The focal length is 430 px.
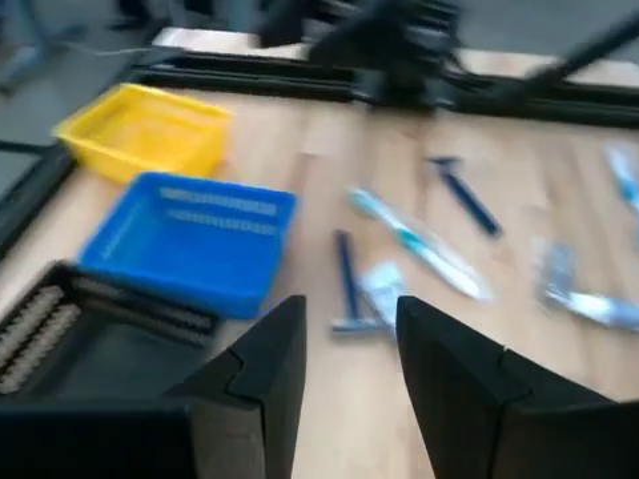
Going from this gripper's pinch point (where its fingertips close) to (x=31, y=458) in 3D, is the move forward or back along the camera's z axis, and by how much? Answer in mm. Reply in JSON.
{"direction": "back", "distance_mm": 74}

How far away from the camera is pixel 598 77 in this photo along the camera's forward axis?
614 millimetres

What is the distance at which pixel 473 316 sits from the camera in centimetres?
37.1

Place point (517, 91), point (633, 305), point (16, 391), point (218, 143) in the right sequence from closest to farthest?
point (16, 391)
point (633, 305)
point (218, 143)
point (517, 91)

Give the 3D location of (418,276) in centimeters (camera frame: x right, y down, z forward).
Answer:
(9.1, 3.4, 39.8)

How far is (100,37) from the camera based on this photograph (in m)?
2.66

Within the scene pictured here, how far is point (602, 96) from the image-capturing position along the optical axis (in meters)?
0.56

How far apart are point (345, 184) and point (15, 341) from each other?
0.33m

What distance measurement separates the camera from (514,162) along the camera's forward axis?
50.6 cm

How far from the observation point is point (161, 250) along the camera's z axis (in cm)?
41.0

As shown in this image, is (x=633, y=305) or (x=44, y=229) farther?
(x=44, y=229)

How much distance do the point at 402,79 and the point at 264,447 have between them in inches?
21.78

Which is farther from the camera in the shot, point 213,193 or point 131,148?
point 131,148

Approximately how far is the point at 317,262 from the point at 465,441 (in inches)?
13.32

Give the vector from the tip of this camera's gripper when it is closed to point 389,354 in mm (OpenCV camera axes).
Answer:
(47, 73, 237)

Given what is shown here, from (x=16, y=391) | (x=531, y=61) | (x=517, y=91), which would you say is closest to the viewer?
(x=16, y=391)

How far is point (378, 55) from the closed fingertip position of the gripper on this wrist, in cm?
27.4

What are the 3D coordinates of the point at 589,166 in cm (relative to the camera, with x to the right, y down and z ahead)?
(31.4, -8.5, 50.3)

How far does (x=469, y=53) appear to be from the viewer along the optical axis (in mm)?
675

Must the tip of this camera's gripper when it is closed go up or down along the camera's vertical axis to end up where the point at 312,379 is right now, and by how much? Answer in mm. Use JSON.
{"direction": "down", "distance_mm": 88}

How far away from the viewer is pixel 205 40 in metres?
0.68

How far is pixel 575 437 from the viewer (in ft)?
0.14

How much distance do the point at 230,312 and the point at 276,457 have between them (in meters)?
0.29

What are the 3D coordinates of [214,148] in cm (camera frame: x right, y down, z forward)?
(-11.6, -10.1, 47.6)

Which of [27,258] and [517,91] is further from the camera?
[517,91]

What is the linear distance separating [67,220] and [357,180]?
30.9 centimetres

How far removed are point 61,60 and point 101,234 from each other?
2691 mm
